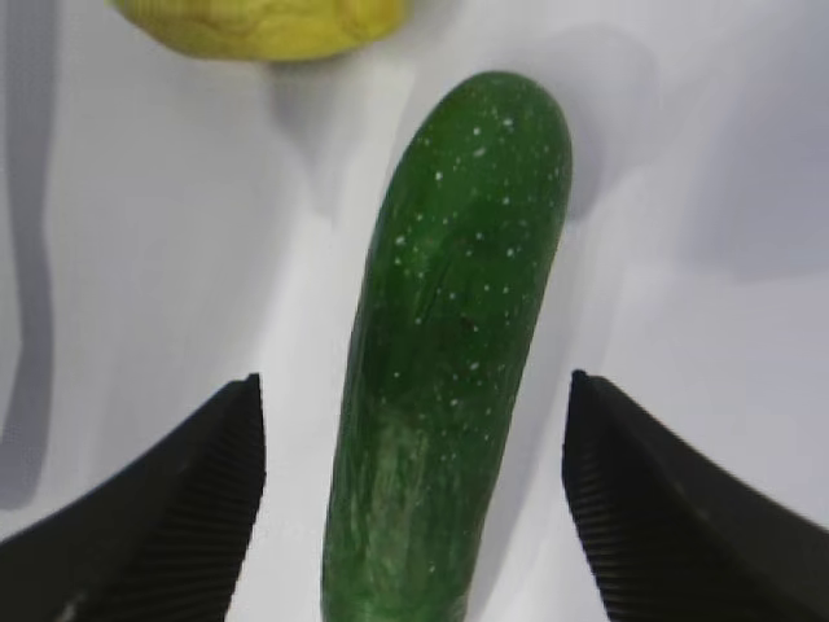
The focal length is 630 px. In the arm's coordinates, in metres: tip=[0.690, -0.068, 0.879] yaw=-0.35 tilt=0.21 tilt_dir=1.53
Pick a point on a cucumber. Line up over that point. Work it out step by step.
Cucumber: pixel (454, 351)
Where the gripper would land: (416, 374)
Offset right in the image: about 0.008 m
Offset up in the image: about 0.006 m
Image right, in the arm's axes = (cos(yaw), sin(yaw)) = (cos(-0.35), sin(-0.35)) = (0.939, -0.343)
Image up, in the arm's axes = (-sin(yaw), cos(yaw)) = (0.343, 0.939)
Move = offset right * image right + offset up * image up = 0.008 * (0.939, -0.343) + 0.006 * (0.343, 0.939) = (0.010, 0.003) m
Goal = tip + move = (0.690, -0.068) + (0.010, 0.003) = (0.700, -0.065) m
Length of the move = sqrt(0.010^2 + 0.003^2) = 0.010 m
Lined up before moving (within 0.02 m)? 0.010 < 0.02, so yes
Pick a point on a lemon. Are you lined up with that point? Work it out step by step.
Lemon: pixel (261, 26)
Where the gripper would land: (416, 374)
Offset right in the image: about -0.033 m
Offset up in the image: about 0.075 m
Image right, in the arm's axes = (cos(yaw), sin(yaw)) = (cos(-0.35), sin(-0.35)) = (0.939, -0.343)
Image up, in the arm's axes = (-sin(yaw), cos(yaw)) = (0.343, 0.939)
Move = offset right * image right + offset up * image up = -0.033 * (0.939, -0.343) + 0.075 * (0.343, 0.939) = (-0.005, 0.082) m
Goal = tip + move = (0.690, -0.068) + (-0.005, 0.082) = (0.685, 0.014) m
Length of the move = sqrt((-0.005)^2 + 0.082^2) = 0.082 m
Lined up (within 0.02 m)? 0.082 >= 0.02, so no
